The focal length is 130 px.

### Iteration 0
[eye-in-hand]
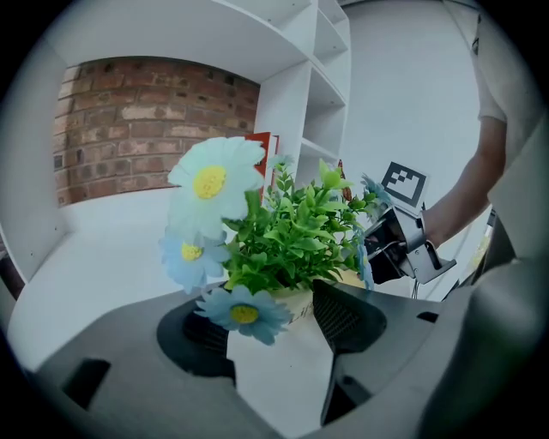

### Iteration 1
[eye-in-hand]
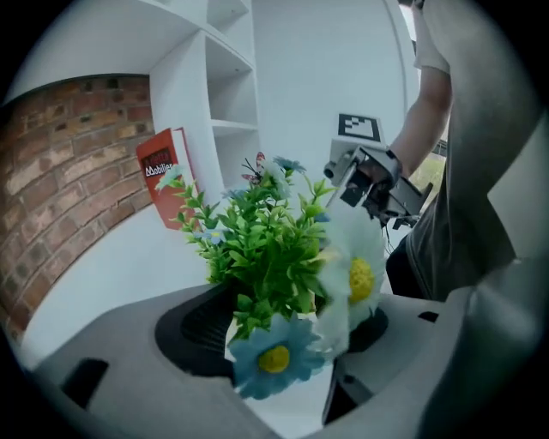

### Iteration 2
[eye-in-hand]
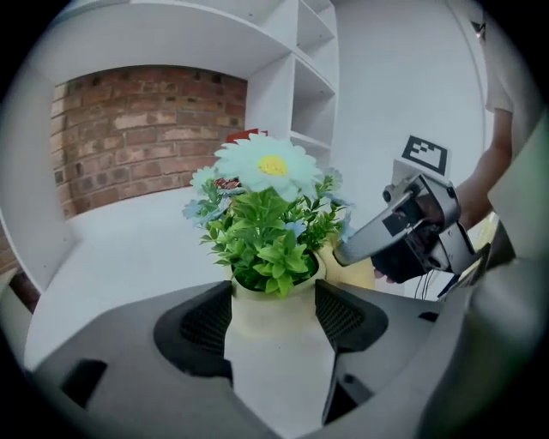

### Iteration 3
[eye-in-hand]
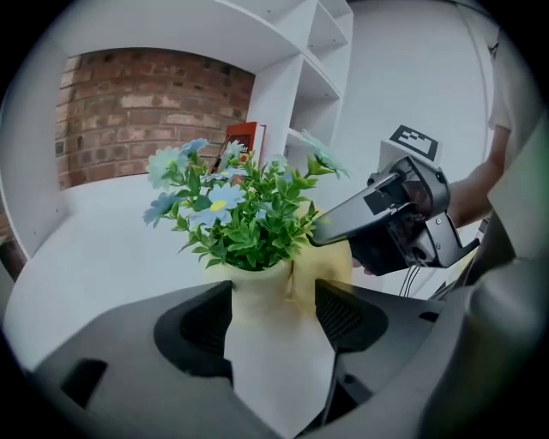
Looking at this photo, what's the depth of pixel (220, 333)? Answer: About 63 millimeters.
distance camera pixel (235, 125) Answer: About 351 millimeters.
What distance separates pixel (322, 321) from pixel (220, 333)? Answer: About 71 millimeters.
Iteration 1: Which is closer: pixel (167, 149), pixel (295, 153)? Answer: Pixel (167, 149).
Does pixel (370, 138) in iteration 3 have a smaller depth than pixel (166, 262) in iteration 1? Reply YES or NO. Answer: NO.
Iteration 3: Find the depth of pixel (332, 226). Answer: About 112 millimeters.
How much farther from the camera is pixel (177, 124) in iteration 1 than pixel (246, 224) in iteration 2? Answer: 163 millimeters.
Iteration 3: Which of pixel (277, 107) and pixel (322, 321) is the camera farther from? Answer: Pixel (277, 107).
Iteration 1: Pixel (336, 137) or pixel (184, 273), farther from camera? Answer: Pixel (184, 273).
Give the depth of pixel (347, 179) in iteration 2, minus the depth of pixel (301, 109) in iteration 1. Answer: 101 millimeters.
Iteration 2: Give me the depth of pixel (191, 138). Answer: About 396 millimeters.
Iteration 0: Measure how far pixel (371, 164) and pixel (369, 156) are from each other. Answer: About 32 millimeters.
